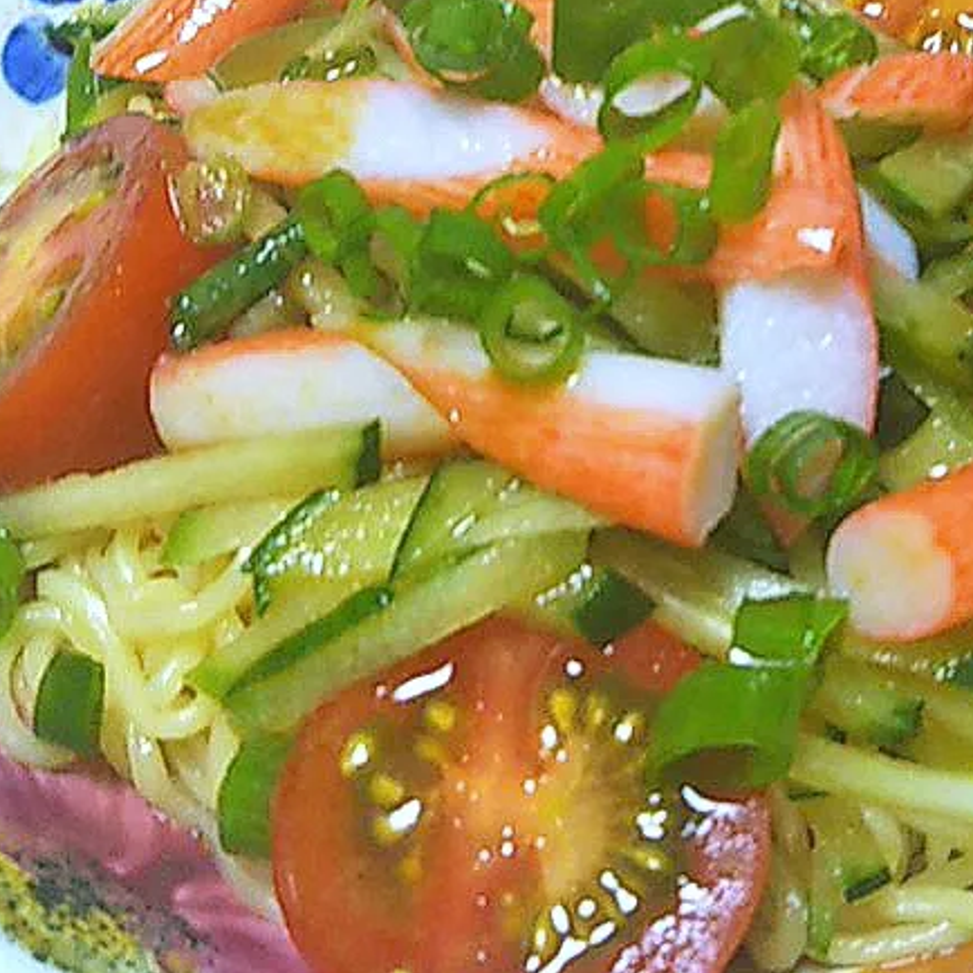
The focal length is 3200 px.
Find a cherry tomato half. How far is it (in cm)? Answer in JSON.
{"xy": [510, 850], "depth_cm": 32.8}
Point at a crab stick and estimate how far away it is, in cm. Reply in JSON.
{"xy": [386, 137], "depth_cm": 37.4}
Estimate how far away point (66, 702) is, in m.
0.35
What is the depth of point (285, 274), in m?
0.37
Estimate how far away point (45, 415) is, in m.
0.36
